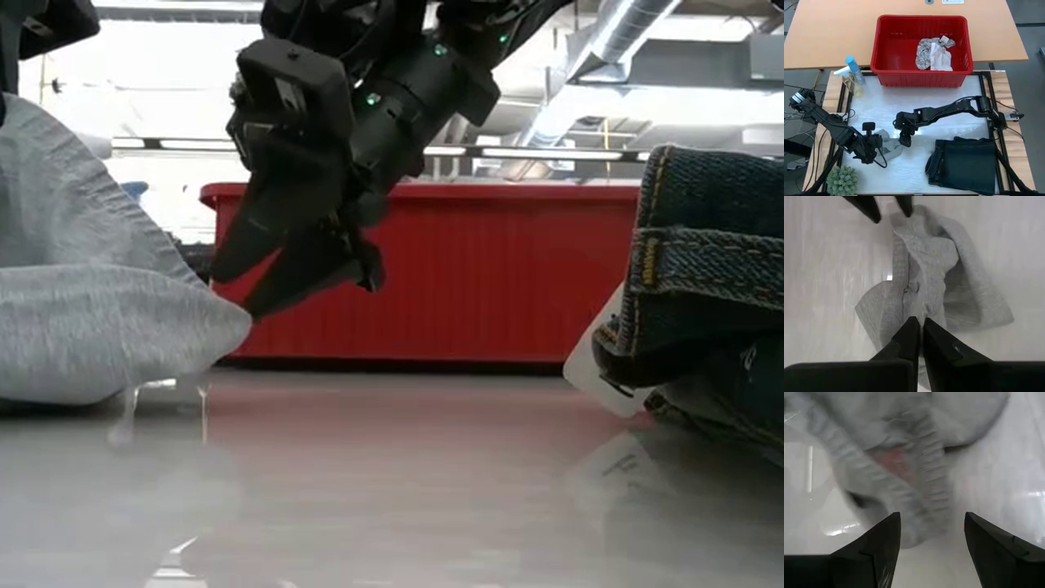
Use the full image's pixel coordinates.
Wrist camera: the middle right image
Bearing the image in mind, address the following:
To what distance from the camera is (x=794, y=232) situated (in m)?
0.28

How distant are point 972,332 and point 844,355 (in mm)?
196

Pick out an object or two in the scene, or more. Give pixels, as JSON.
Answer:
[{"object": "grey cloth", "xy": [915, 307]}]

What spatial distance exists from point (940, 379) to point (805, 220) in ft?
1.04

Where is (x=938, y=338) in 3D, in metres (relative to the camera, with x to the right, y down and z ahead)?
(0.010, 0.019, 0.076)

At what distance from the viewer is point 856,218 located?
0.27 metres

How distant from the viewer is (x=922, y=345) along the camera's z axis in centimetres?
9.3

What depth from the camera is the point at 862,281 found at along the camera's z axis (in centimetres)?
26.6

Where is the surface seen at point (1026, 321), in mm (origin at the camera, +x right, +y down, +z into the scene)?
(152, 37, 247)

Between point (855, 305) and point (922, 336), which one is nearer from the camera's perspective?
point (922, 336)

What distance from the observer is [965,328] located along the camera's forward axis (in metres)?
0.24

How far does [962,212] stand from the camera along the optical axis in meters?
0.25

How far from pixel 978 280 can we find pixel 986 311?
43mm

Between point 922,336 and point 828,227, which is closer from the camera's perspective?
point 922,336

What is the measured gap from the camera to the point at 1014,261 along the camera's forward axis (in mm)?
248

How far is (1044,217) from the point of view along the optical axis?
24.6 cm

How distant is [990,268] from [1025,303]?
67 mm
